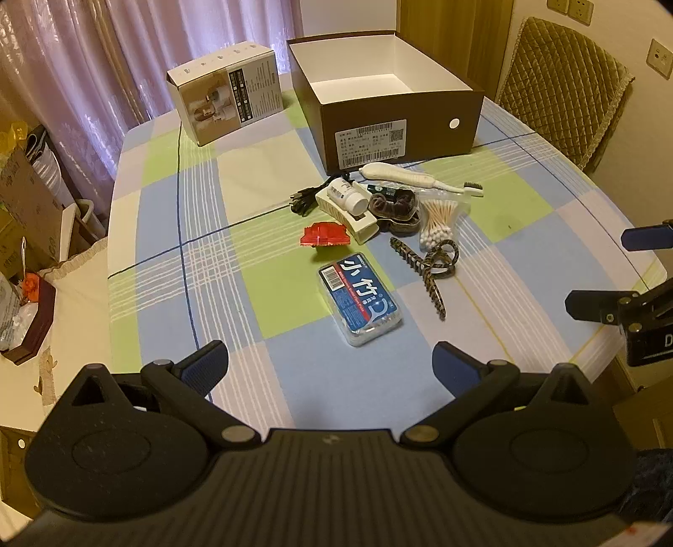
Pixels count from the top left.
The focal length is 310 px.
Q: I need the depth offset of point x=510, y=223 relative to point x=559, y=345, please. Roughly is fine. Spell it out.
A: Ten centimetres
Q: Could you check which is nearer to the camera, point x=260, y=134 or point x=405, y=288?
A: Point x=405, y=288
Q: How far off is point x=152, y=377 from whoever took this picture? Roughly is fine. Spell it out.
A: Eight centimetres
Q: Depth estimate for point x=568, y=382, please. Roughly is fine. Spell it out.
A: Seven centimetres
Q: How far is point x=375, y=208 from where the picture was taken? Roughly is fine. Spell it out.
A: Thirty-five centimetres
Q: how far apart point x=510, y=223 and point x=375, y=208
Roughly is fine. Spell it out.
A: Nineteen centimetres
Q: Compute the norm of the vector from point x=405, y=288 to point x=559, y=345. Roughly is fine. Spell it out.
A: Twenty centimetres
